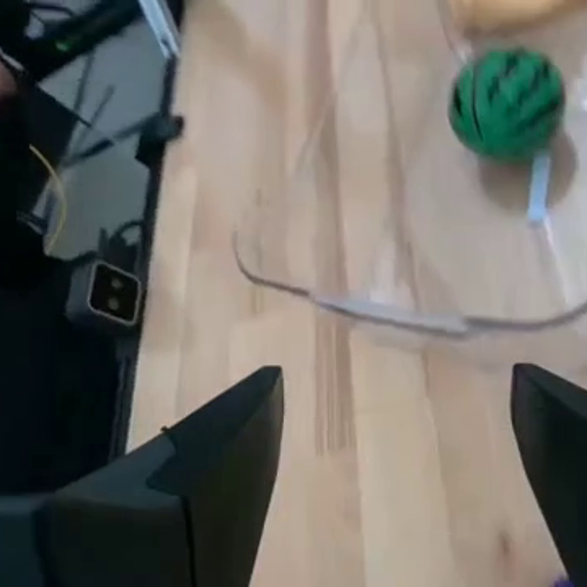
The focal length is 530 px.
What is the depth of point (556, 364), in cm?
26.3
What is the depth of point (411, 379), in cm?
29.6
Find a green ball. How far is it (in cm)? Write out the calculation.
Pixel: (507, 100)
Edges: (497, 157), (518, 49)
Size in the image = sqrt((518 - 497)**2 + (157 - 49)**2) = 110 px
True size ~ 5.8 cm
Distance = focal length * true size / size in the image = 530 * 5.8 / 110 = 27.9 cm
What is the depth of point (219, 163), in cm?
45.6
